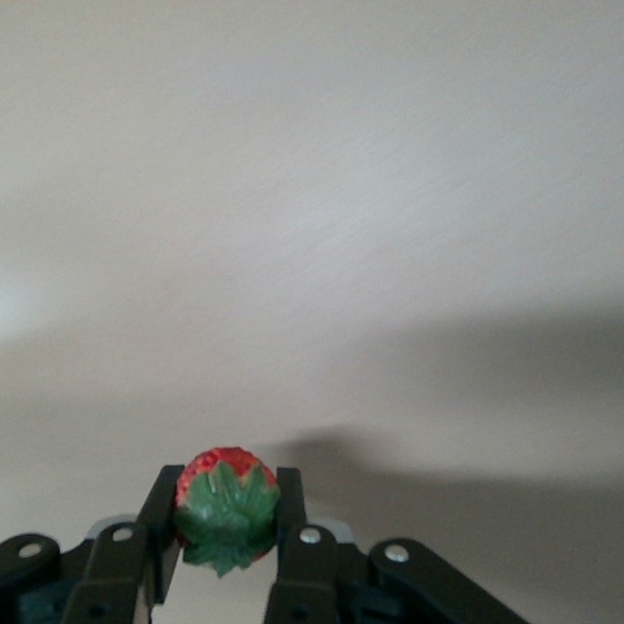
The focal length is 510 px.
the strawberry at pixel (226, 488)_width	2.7 cm
